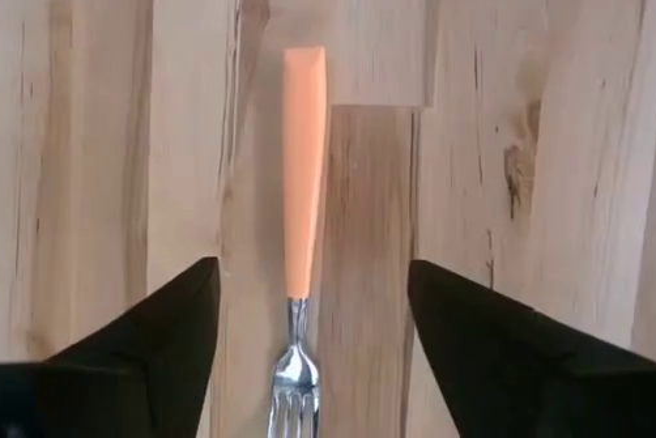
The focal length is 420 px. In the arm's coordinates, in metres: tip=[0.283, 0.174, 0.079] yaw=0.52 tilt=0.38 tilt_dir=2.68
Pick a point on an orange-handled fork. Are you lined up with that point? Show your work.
Orange-handled fork: pixel (303, 164)
Going straight down, the gripper lands at: (350, 234)
Offset right in the image ≈ -0.021 m
Offset up in the image ≈ 0.033 m
Image right, in the arm's axes = (cos(yaw), sin(yaw)) = (cos(0.52), sin(0.52)) = (0.868, 0.497)
Image up, in the arm's axes = (-sin(yaw), cos(yaw)) = (-0.497, 0.868)
Move = offset right × image right + offset up × image up = -0.021 × (0.868, 0.497) + 0.033 × (-0.497, 0.868) = (-0.035, 0.018) m
Target = tip + move = (0.283, 0.174) + (-0.035, 0.018) = (0.248, 0.192) m
Distance to move = √((-0.035)² + 0.018²) = 0.039 m
Lined up (within 0.02 m)? 0.039 ≥ 0.02, so no
